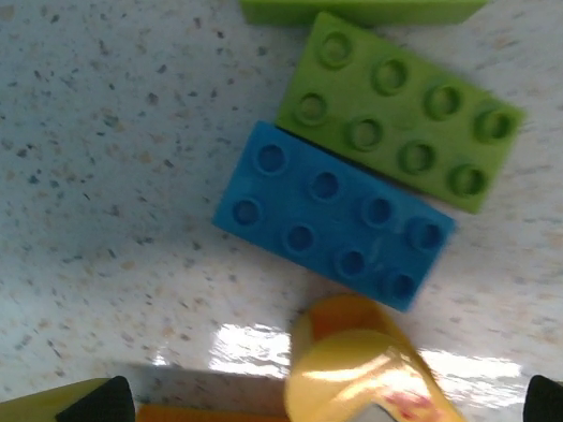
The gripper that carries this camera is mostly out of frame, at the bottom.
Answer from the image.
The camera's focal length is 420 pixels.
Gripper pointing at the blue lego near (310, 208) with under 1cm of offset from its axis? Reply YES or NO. NO
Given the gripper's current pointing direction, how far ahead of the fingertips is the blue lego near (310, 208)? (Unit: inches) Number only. 1.6
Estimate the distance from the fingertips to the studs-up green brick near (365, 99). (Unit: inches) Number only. 3.0
